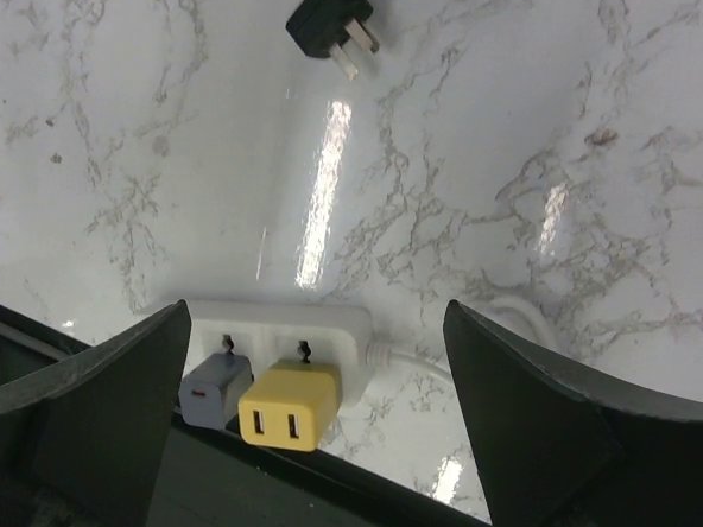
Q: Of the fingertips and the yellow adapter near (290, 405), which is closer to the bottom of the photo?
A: the yellow adapter near (290, 405)
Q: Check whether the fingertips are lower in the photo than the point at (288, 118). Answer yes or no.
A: yes
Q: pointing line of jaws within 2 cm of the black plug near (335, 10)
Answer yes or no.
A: no
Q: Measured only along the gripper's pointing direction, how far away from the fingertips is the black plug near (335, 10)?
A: about 13.5 cm
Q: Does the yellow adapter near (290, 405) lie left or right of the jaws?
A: left
